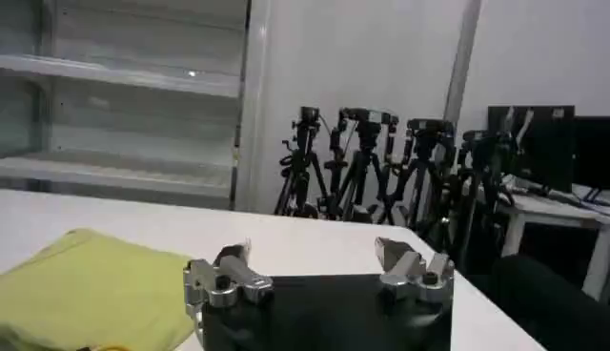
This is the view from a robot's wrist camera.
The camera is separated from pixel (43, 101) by 1.37 m.
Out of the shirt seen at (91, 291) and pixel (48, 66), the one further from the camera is pixel (48, 66).
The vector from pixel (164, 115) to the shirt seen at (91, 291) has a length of 1.23 m.
